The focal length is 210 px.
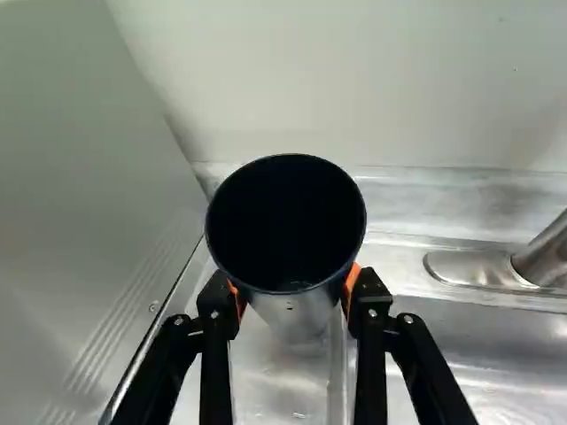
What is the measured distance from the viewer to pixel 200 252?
341mm

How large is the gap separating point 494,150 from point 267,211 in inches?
12.84

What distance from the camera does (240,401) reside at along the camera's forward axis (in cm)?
21.6

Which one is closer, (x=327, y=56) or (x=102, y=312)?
(x=102, y=312)

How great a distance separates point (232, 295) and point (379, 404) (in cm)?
9.1

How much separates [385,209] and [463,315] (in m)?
0.18

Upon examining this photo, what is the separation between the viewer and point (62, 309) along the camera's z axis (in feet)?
0.55

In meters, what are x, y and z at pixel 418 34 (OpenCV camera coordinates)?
(0.129, -0.189, 0.209)

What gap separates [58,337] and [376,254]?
0.36 metres

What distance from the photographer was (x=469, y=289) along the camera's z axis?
0.900 ft

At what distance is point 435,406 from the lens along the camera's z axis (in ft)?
0.27

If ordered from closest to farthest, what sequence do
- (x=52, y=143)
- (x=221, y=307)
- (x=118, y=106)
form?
(x=221, y=307) < (x=52, y=143) < (x=118, y=106)

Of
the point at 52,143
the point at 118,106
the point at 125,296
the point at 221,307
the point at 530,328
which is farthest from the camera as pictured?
the point at 530,328

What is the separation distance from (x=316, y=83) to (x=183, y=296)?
1.104ft

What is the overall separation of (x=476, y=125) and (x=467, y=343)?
0.27 meters

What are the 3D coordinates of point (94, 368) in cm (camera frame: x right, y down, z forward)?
(-18.9, 14.3, 19.4)

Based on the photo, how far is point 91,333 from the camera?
0.19 m

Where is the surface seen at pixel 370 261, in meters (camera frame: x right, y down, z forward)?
(0.120, 0.063, 0.319)

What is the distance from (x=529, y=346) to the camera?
24.3 centimetres

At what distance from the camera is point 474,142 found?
273 mm

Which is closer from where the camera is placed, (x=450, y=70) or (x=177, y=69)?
(x=450, y=70)

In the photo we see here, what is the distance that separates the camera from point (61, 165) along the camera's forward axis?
0.16 meters

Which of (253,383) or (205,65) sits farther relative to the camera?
(205,65)
